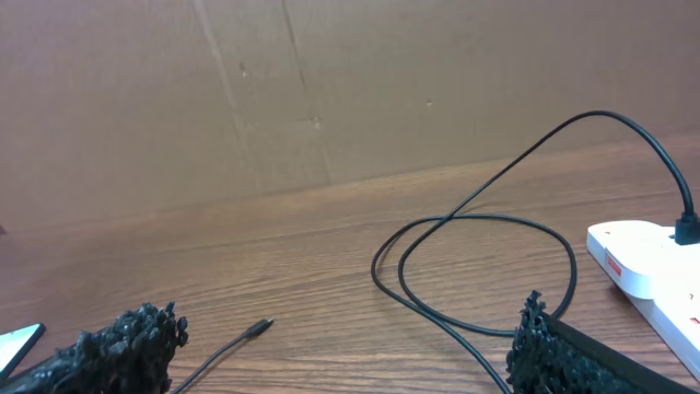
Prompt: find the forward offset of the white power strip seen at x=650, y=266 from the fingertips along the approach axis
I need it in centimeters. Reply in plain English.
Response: To be level with the white power strip seen at x=650, y=266, the gripper must still advance 14.1 cm.

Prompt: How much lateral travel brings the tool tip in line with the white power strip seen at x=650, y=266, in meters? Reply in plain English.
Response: The side-to-side move that centers the gripper on the white power strip seen at x=650, y=266 is 0.220 m to the right.

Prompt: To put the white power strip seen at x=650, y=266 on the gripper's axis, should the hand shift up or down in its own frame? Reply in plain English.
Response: In the gripper's own frame, pointing straight at the white power strip seen at x=650, y=266 requires the gripper to move down.

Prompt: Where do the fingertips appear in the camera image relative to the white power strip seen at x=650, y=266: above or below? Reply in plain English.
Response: In the camera image, the fingertips are below the white power strip seen at x=650, y=266.

